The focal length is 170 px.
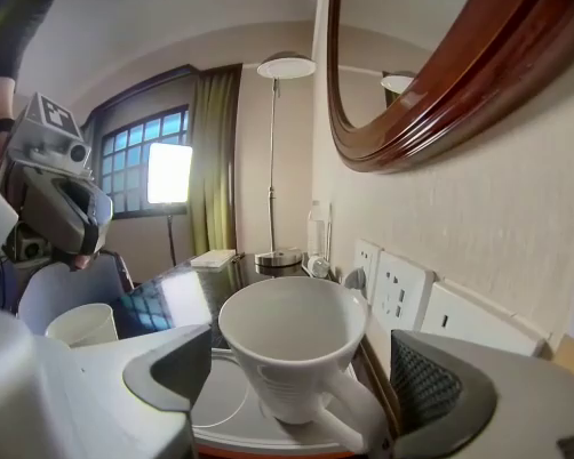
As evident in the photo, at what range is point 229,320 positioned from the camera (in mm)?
83

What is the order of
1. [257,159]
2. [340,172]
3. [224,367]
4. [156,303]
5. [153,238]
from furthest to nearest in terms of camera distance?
1. [153,238]
2. [257,159]
3. [340,172]
4. [156,303]
5. [224,367]

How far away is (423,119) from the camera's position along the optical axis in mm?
92

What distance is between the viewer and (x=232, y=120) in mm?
1258

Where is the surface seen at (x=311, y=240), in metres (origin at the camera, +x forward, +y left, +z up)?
(0.638, -0.092, -0.041)

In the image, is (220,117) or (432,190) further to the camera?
(220,117)

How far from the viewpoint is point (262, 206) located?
1294 millimetres

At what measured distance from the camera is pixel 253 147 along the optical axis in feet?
4.135

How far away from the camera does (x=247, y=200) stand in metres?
1.302

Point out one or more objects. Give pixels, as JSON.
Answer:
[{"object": "white mug", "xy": [294, 344]}]

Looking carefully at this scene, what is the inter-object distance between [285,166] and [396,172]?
1.160m

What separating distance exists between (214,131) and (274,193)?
2.591 feet

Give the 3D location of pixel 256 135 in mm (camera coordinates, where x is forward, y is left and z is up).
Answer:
(1249, 239, 726)

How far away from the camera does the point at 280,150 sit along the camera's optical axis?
4.077ft

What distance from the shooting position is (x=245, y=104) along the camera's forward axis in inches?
48.65

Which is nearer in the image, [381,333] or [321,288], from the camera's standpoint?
[321,288]

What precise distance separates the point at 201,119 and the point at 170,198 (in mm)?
791

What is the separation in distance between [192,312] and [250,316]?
0.941ft
